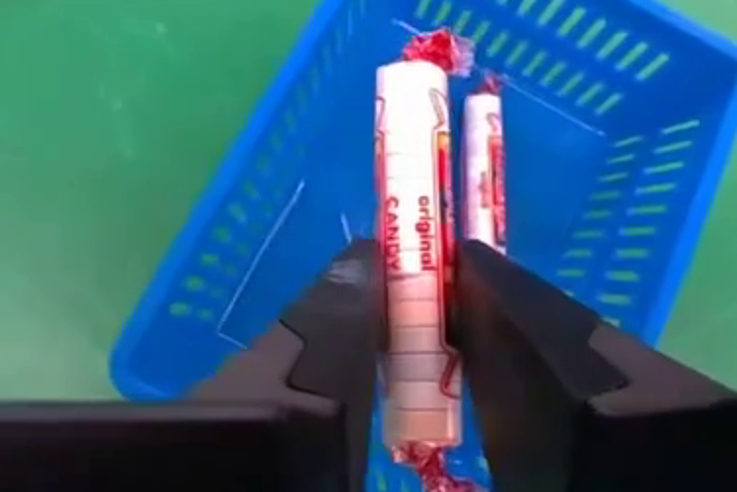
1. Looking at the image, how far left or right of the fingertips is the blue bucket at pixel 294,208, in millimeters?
36 mm to the left or so.
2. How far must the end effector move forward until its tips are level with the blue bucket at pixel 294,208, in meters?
About 0.099 m.
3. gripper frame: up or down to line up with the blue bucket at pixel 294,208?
You'd move down.
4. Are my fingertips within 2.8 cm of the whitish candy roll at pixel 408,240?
yes
